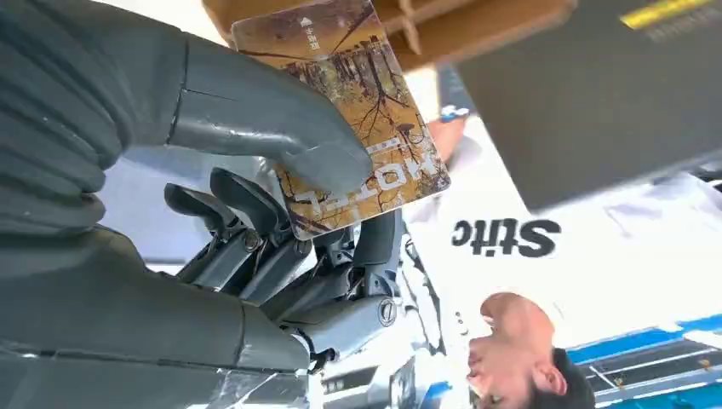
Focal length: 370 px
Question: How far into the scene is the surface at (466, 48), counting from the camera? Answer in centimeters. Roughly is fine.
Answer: about 26 centimetres

